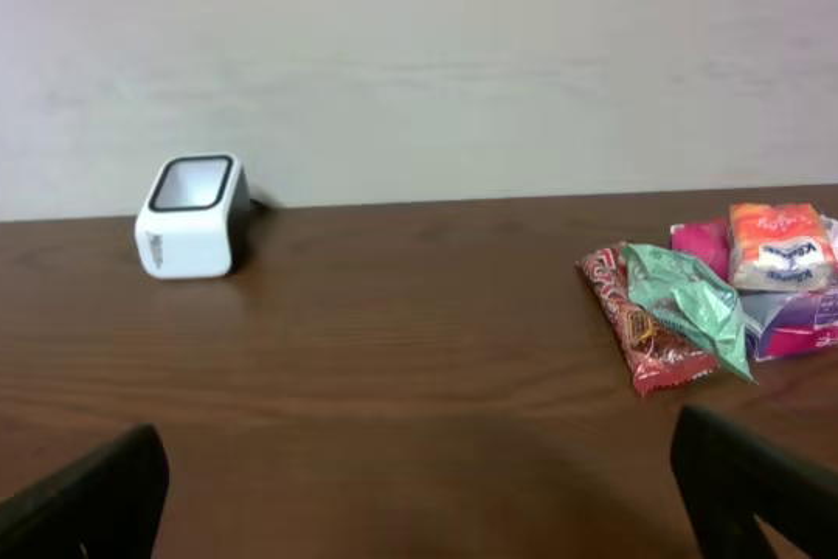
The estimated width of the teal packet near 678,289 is 4.7 cm.
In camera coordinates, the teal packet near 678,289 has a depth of 34.6 cm.
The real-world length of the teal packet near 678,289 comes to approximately 10.5 cm.
